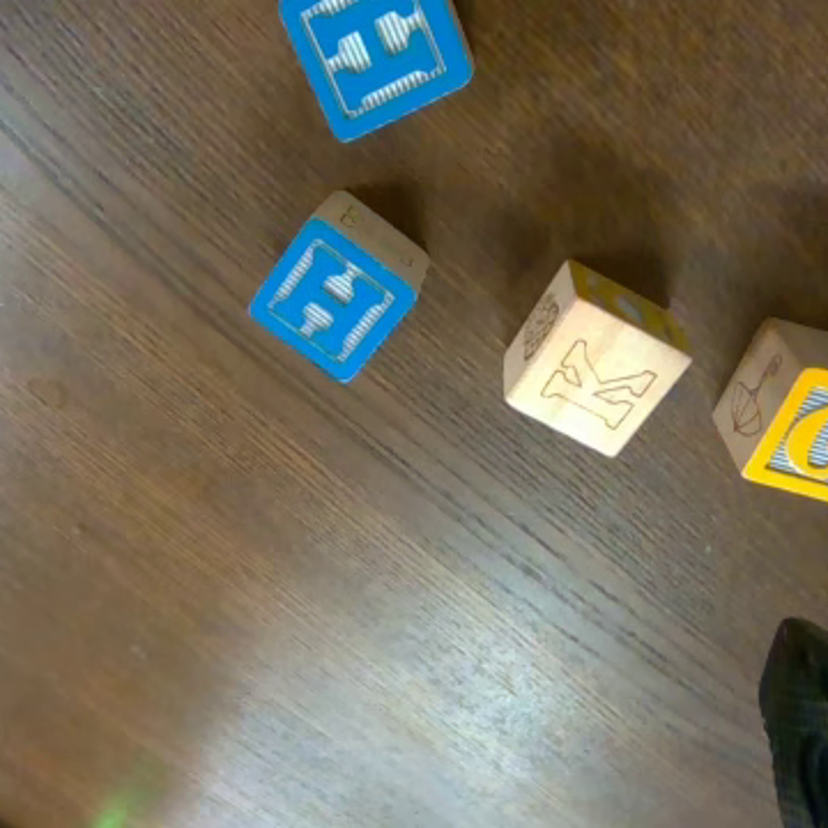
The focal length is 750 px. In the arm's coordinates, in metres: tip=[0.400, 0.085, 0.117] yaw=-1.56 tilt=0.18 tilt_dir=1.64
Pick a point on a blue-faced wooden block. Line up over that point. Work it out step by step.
Blue-faced wooden block: pixel (339, 290)
Going straight down, the gripper lands at: (428, 338)
Error right in the picture ~ -0.018 m
Error up in the picture ~ 0.022 m
Picture right, in the arm's axes = (cos(yaw), sin(yaw)) = (cos(-1.56), sin(-1.56)) = (0.011, -1.000)
Picture up, in the arm's axes = (-sin(yaw), cos(yaw)) = (1.000, 0.011)
Move = error right * picture right + error up * picture up = -0.018 * (0.011, -1.000) + 0.022 * (1.000, 0.011) = (0.022, 0.018) m
New position = tip + move = (0.400, 0.085) + (0.022, 0.018) = (0.422, 0.103) m
Length of the move = sqrt(0.022**2 + 0.018**2) = 0.028 m
Lined up before moving (within 0.02 m)? 0.028 >= 0.02, so no
